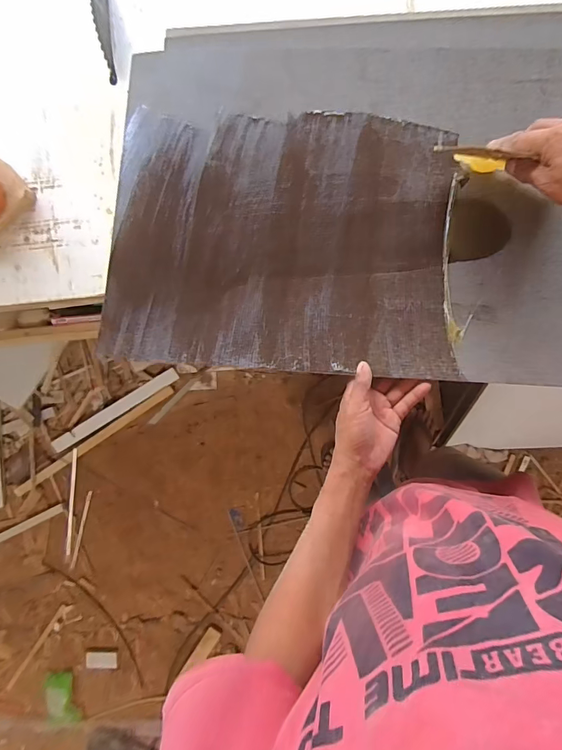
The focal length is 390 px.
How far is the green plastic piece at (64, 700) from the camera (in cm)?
129.2
